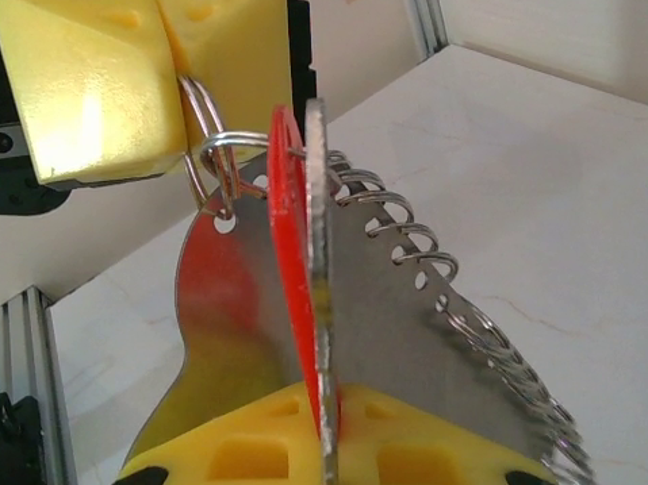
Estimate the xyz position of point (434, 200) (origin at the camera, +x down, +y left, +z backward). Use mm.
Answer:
(-47, -124, -593)

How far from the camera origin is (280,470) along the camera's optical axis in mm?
72

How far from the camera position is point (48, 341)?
2.197 ft

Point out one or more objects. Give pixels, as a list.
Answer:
- keyring (483,334)
- red key (292,250)

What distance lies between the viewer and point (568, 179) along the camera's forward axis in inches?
21.42

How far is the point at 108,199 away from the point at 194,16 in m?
0.720

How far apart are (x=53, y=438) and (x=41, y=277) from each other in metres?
0.286

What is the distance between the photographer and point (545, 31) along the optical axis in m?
0.661

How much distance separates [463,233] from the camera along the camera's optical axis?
546 mm

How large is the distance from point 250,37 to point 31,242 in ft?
2.441

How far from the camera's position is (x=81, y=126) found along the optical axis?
0.269ft

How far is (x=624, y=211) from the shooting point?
492mm

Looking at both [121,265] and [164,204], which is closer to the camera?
[121,265]

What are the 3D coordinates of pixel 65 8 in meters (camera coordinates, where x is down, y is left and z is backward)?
(-0.035, 0.038, -0.077)

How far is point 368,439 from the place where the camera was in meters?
0.072

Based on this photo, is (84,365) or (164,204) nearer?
(84,365)

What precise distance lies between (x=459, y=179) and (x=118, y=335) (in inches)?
17.08

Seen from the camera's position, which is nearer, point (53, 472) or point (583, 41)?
point (53, 472)
